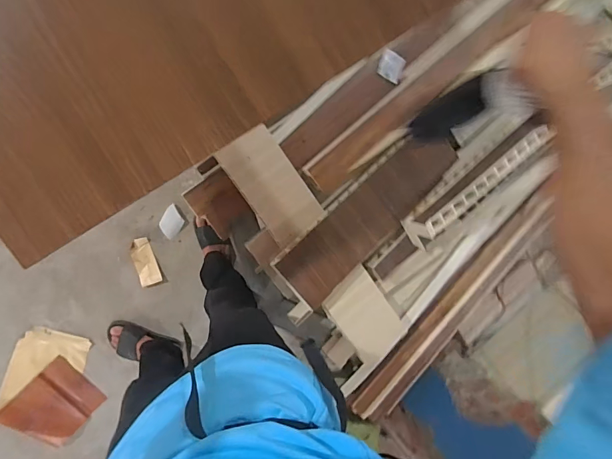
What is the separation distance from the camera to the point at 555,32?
0.417m

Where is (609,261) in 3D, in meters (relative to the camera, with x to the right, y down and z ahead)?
(0.249, 0.024, 0.351)

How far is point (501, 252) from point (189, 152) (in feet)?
3.861

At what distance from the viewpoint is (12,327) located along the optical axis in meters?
1.153

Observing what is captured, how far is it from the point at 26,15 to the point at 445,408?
4.226ft

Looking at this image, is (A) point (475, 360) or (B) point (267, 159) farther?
(A) point (475, 360)

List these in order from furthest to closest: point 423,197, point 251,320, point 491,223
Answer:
point 491,223 > point 423,197 > point 251,320

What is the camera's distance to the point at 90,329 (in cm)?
123.9

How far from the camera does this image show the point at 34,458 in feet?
4.151

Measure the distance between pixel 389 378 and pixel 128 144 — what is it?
1049mm

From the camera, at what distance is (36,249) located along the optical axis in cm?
42.7

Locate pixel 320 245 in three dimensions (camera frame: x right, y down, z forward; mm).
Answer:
(31, 35, 926)

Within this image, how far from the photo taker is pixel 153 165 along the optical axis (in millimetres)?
460

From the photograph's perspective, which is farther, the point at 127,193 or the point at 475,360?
the point at 475,360

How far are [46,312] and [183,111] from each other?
1.084 m

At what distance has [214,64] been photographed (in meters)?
0.463

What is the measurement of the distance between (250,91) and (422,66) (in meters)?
0.739

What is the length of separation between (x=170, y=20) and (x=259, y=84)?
5.17 inches

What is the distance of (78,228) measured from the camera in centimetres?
44.2

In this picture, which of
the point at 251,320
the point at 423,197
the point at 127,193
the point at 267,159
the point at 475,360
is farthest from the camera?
the point at 475,360

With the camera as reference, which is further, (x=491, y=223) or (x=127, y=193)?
(x=491, y=223)

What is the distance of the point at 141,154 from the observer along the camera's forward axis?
455 mm

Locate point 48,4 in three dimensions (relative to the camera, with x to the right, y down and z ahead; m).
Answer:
(-0.299, -0.261, 0.402)
